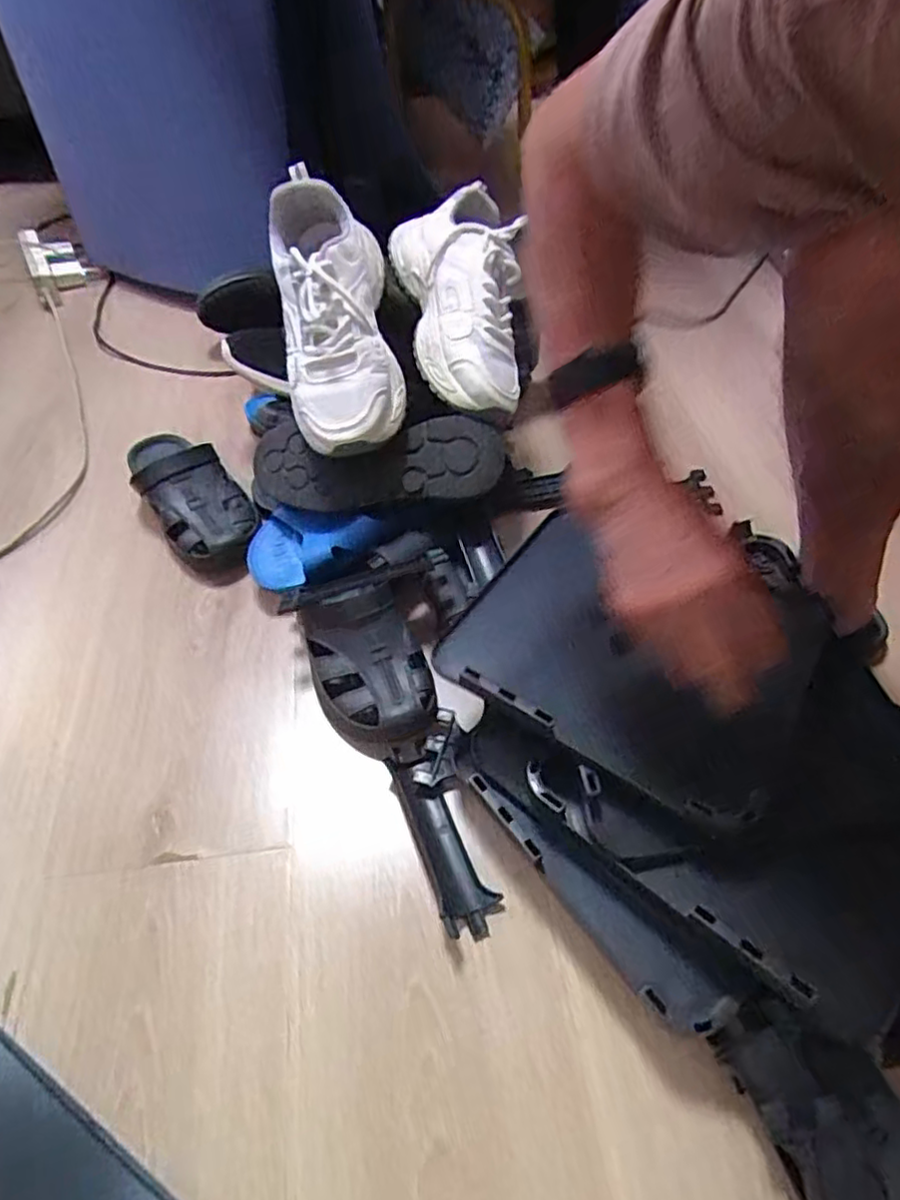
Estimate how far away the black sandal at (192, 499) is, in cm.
75.2
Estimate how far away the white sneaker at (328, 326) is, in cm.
64.1
